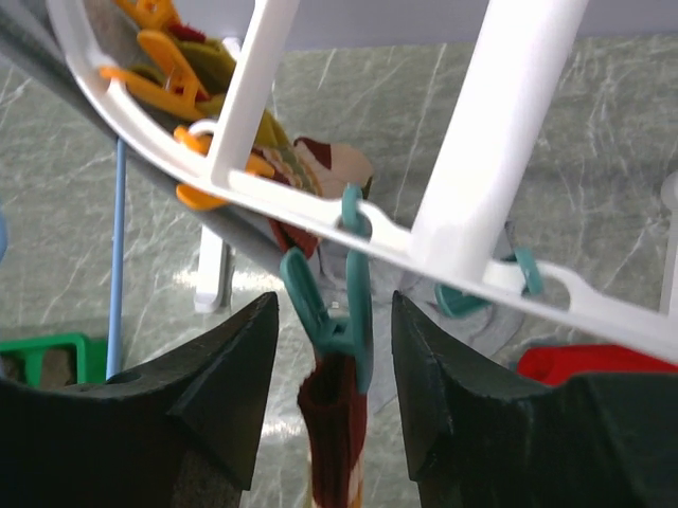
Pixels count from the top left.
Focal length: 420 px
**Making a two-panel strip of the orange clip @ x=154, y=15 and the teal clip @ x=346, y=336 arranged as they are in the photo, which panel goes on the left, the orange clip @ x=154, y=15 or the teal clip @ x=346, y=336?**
The orange clip.

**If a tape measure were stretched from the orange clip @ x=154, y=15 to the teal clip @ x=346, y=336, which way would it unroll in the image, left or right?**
Right.

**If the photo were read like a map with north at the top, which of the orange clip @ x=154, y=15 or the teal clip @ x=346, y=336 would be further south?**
The teal clip.

